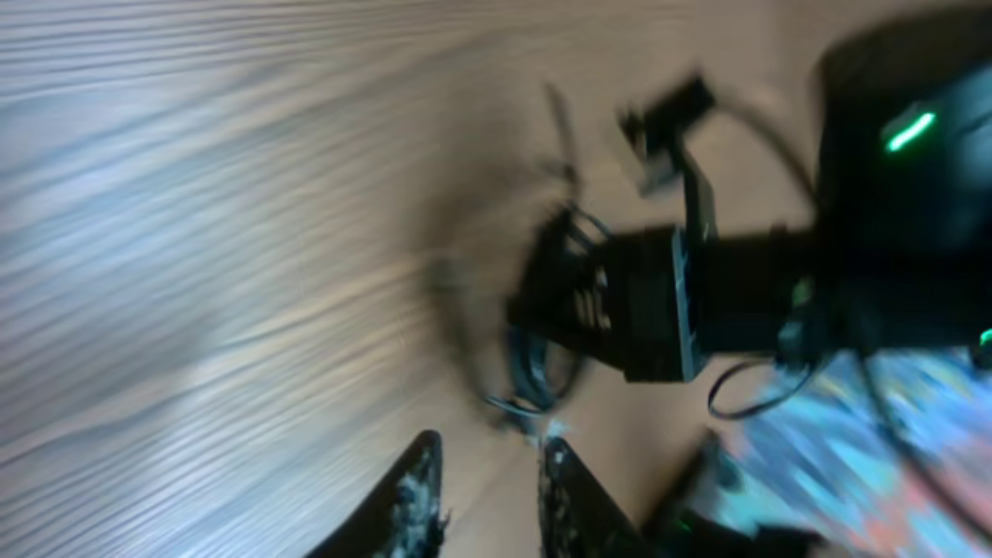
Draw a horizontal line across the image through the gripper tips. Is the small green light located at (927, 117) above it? Yes.
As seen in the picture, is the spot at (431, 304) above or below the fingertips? The spot at (431, 304) appears above the fingertips in the picture.
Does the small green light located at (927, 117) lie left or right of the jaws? The small green light located at (927, 117)? right.
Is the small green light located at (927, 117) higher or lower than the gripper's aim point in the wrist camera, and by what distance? 52 millimetres up relative to the gripper axis.
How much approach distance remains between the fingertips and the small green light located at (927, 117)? Something like 75 millimetres.
